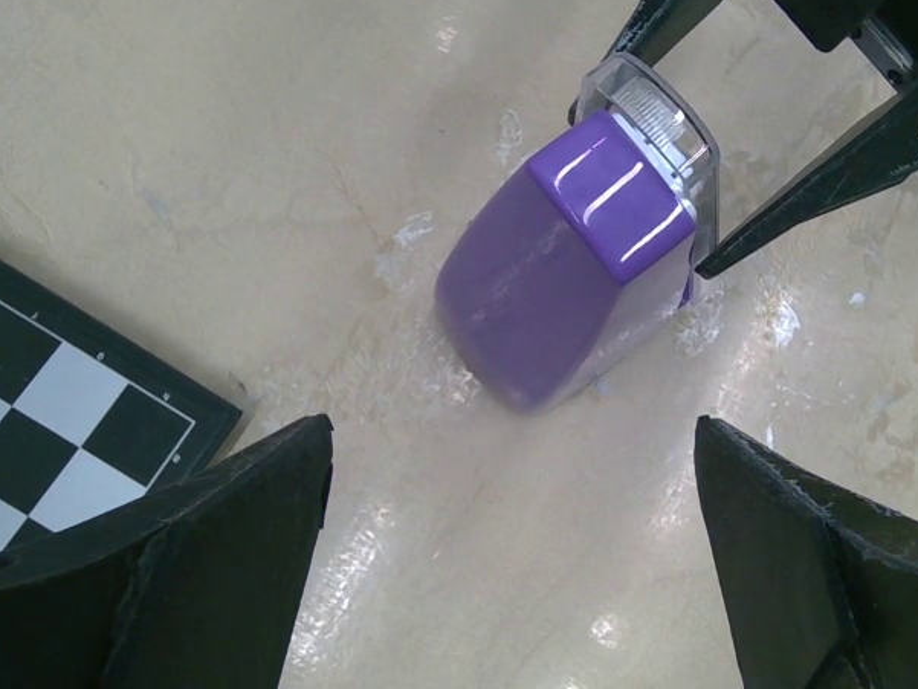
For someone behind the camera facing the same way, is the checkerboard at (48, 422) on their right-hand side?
No
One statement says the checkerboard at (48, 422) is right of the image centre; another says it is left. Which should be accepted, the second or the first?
The second
